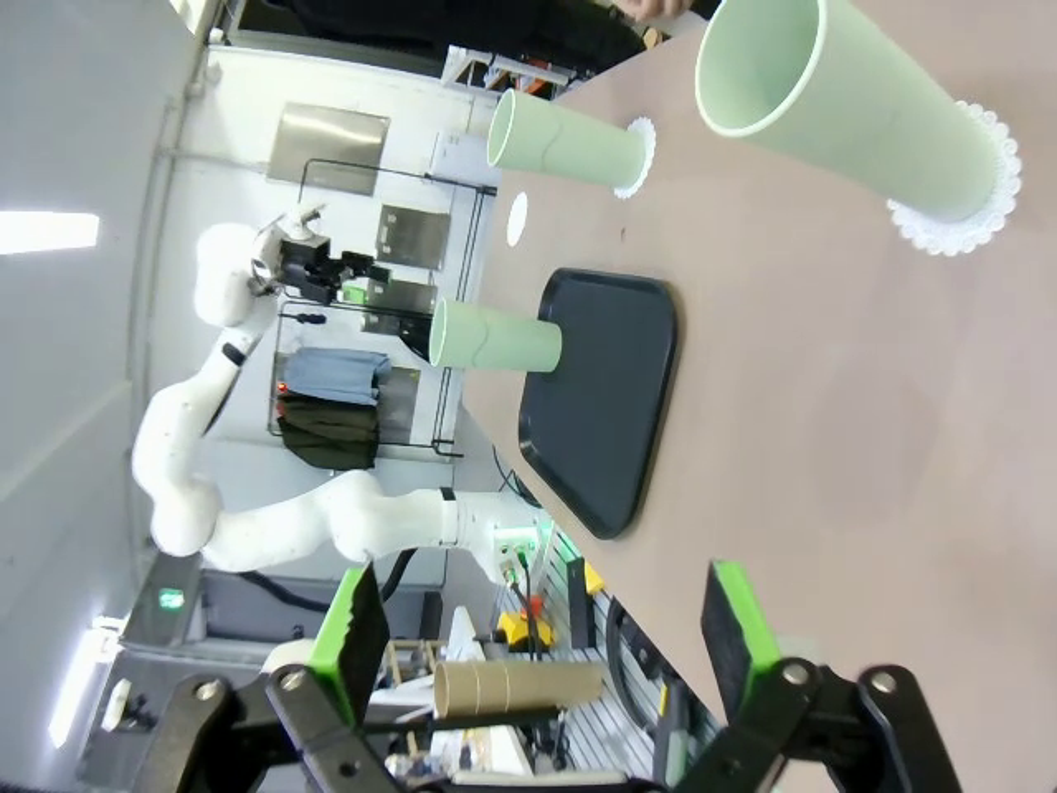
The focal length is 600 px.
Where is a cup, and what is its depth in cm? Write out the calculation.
Location: (471, 337)
Edge pixels: (493, 369), (498, 311)
Apparent size = √((498 − 493)² + (369 − 311)²) = 58 px
Physical size ≈ 7.2 cm
Distance = focal length × physical size ÷ apparent size = 600 × 7.2 ÷ 58 = 74.5 cm
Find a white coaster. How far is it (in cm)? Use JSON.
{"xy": [930, 235], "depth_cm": 28.0}
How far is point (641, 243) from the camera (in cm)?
60.1
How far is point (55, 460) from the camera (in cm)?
241.7
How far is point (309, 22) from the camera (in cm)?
195.6
